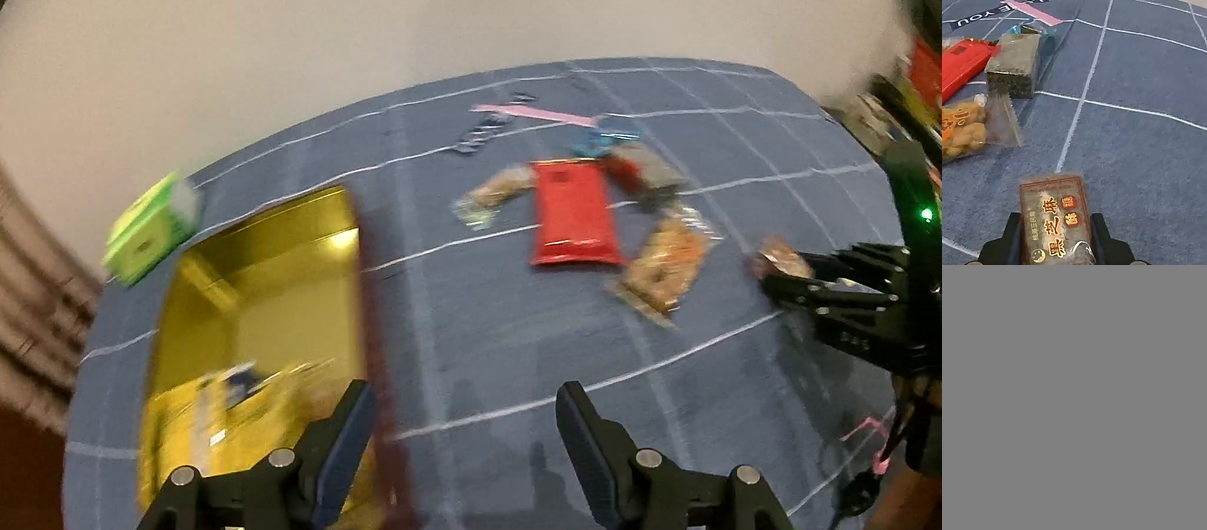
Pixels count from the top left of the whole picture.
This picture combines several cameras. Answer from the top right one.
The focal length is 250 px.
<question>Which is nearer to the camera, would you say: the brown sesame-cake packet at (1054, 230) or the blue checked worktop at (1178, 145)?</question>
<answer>the brown sesame-cake packet</answer>
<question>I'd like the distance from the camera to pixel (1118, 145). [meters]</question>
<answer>0.16m</answer>
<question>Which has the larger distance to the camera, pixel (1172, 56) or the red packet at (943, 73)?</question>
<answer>pixel (1172, 56)</answer>
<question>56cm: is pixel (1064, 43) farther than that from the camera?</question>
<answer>no</answer>
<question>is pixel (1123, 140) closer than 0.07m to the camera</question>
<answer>no</answer>
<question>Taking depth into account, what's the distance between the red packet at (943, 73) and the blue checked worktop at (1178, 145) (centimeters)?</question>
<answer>20cm</answer>
